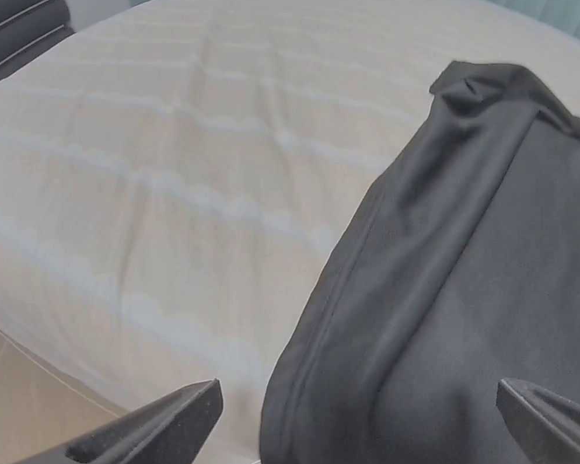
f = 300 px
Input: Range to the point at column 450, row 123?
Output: Approximately 8.6 inches.
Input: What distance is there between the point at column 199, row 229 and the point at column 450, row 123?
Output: Approximately 8.2 inches.
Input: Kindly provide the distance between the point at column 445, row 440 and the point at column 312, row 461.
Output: Approximately 2.3 inches.
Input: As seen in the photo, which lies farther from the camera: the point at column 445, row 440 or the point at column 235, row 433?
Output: The point at column 235, row 433.
